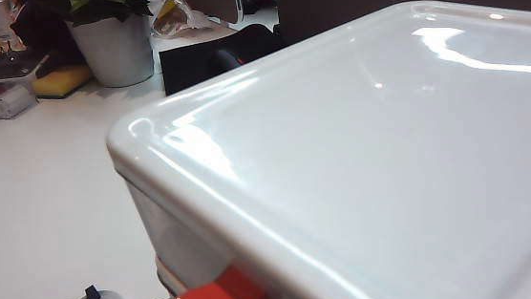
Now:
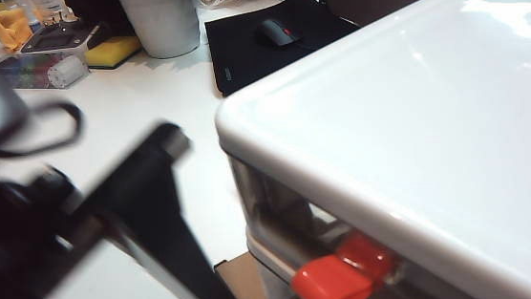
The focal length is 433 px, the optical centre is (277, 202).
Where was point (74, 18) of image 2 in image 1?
[23, 47]
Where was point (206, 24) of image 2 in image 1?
[160, 53]
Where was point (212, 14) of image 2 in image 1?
[168, 44]
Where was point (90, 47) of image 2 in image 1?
[38, 76]
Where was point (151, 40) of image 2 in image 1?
[102, 69]
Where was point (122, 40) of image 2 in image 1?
[73, 69]
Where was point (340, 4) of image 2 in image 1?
[292, 34]
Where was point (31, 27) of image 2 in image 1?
out of view
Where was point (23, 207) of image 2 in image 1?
moved
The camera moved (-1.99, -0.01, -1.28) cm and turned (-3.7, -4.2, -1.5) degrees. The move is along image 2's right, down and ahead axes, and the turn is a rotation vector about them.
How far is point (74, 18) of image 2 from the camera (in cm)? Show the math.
Same point in image 1: (23, 47)
Lens distortion: small
Corrected for the turn = (23, 47) rotated by (3.7, 4.2, 1.5) degrees = (63, 15)
Disparity in x = 63 - 74 = -11 px
Pixels from centre = 63 - 277 = -214 px
Depth = (focal length · move right - pixels from centre · move ahead) / disparity = (433 · (-1.99) - (-214) · (-1.28)) / (-11) = (-861.67 - 273.92) / (-11) = -1135.59 / (-11) = 103.2 cm
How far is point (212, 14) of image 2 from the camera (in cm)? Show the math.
Same point in image 1: (168, 44)
Lens distortion: small
Corrected for the turn = (168, 44) rotated by (3.7, 4.2, 1.5) degrees = (203, 12)
Disparity in x = 203 - 212 = -9 px, too small to triangulate
Estimated depth ≈ 107.2 cm
